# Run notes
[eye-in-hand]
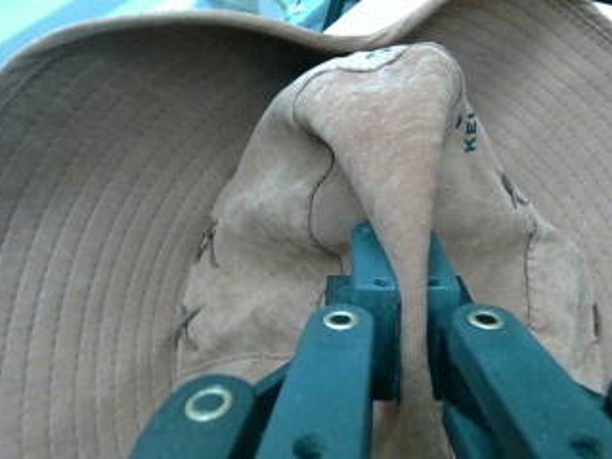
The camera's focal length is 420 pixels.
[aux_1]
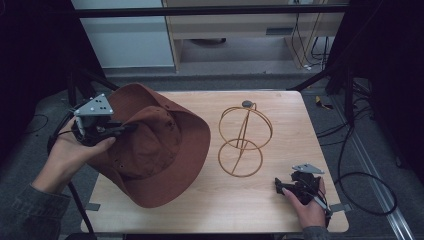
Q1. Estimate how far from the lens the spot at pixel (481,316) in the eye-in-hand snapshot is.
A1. 2.9 inches.

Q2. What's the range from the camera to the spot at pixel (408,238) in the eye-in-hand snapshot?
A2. 3.5 inches.

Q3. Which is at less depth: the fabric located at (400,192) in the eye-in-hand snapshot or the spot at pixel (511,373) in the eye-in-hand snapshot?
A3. The spot at pixel (511,373) in the eye-in-hand snapshot.

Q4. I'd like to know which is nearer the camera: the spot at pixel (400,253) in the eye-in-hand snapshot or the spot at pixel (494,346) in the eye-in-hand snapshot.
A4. The spot at pixel (494,346) in the eye-in-hand snapshot.

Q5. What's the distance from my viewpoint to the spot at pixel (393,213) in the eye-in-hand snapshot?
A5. 3.6 inches.

